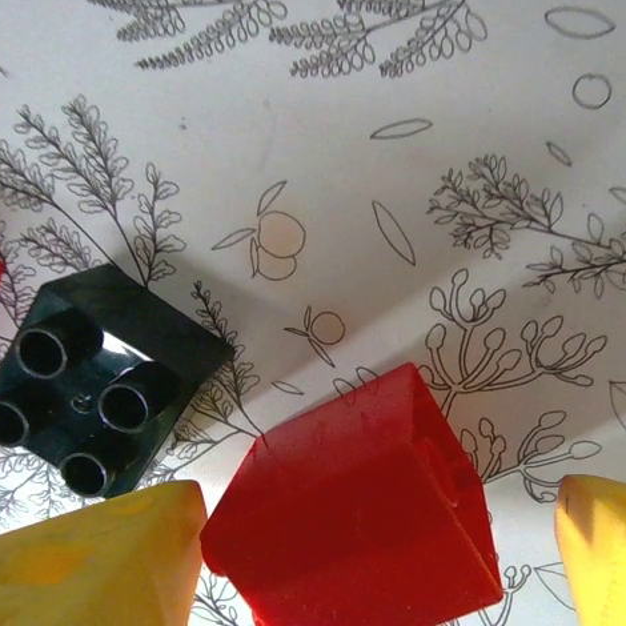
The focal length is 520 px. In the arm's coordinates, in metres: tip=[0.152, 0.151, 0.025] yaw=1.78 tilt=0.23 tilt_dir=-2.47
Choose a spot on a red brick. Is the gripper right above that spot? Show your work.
Red brick: pixel (358, 513)
Going straight down, the gripper lands at: (382, 504)
Gap right in the picture ≈ -0.003 m
Gap up in the picture ≈ 0.007 m
Picture right, in the arm's axes = (cos(yaw), sin(yaw)) = (cos(1.78), sin(1.78)) = (-0.208, 0.978)
Picture up, in the arm's axes = (-sin(yaw), cos(yaw)) = (-0.978, -0.208)
Move = gap right × picture right + gap up × picture up = -0.003 × (-0.208, 0.978) + 0.007 × (-0.978, -0.208) = (-0.006, -0.004) m
New position = tip + move = (0.152, 0.151) + (-0.006, -0.004) = (0.146, 0.147) m
Length of the move = √((-0.006)² + (-0.004)²) = 0.007 m
Lined up (within 0.02 m)? 0.007 < 0.02, so yes
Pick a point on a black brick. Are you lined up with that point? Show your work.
Black brick: pixel (85, 380)
Going straight down, the gripper lands at: (382, 504)
Gap right in the picture ≈ -0.054 m
Gap up in the picture ≈ 0.022 m
Picture right, in the arm's axes = (cos(yaw), sin(yaw)) = (cos(1.78), sin(1.78)) = (-0.208, 0.978)
Picture up, in the arm's axes = (-sin(yaw), cos(yaw)) = (-0.978, -0.208)
Move = gap right × picture right + gap up × picture up = -0.054 × (-0.208, 0.978) + 0.022 × (-0.978, -0.208) = (-0.010, -0.057) m
New position = tip + move = (0.152, 0.151) + (-0.010, -0.057) = (0.142, 0.094) m
Length of the move = √((-0.010)² + (-0.057)²) = 0.058 m
Lined up (within 0.02 m)? 0.058 ≥ 0.02, so no
